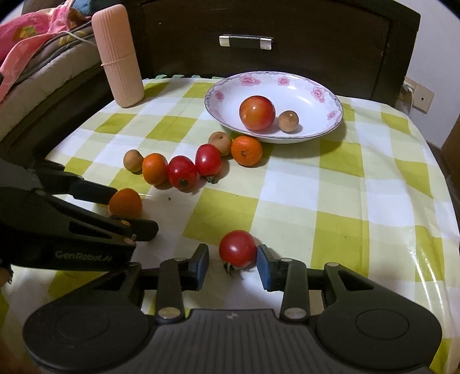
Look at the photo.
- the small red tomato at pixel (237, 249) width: 27 mm.
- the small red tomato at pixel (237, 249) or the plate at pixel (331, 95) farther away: The plate.
